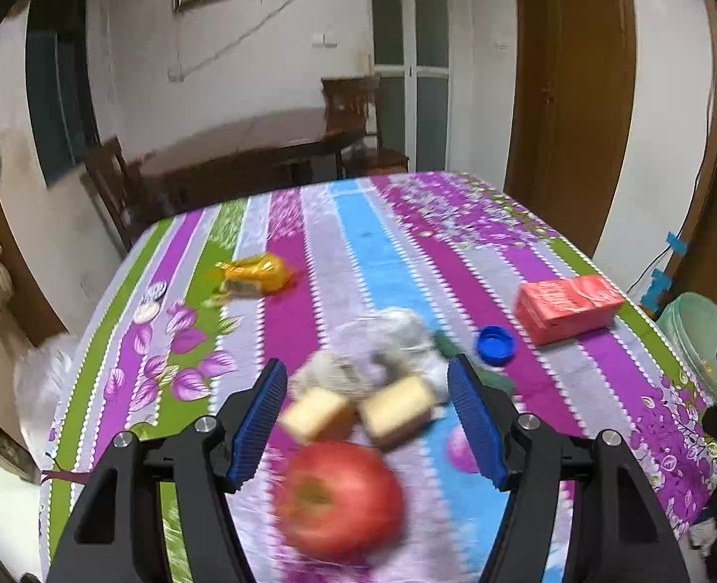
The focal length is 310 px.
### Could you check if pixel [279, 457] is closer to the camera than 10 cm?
no

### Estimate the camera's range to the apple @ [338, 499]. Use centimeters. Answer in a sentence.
The apple @ [338, 499] is at a depth of 12.3 cm.

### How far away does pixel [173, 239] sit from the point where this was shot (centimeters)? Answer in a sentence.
Measured from the camera, pixel [173, 239] is 48.9 cm away.

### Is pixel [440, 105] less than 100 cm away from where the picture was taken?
no

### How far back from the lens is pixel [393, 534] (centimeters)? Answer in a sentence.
The distance between the lens and pixel [393, 534] is 12.0 cm.

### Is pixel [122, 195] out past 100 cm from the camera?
yes

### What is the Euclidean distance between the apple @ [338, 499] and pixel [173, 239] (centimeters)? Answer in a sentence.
As the crow flies, the apple @ [338, 499] to pixel [173, 239] is 53.6 cm.

